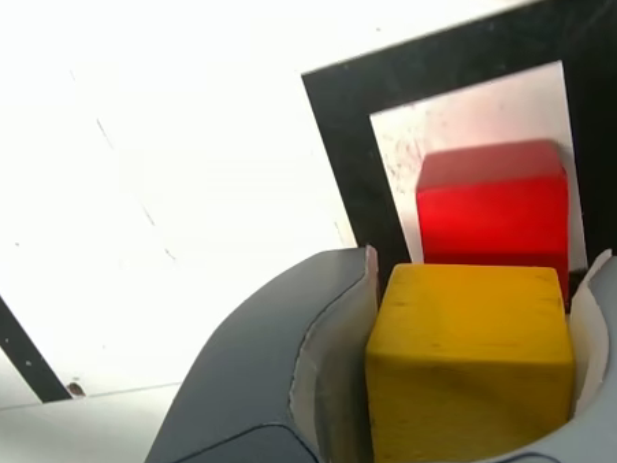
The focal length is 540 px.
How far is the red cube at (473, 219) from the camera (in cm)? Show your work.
Real size ≈ 4.0 cm
Endpoints: (417, 219), (569, 219)
Size in the image = 569 − 417 = 152 px
Depth = focal length × real size ÷ size in the image = 540 × 4.0 ÷ 152 = 14.2 cm
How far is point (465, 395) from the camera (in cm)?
10.7
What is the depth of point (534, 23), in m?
0.155
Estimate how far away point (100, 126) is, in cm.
19.2
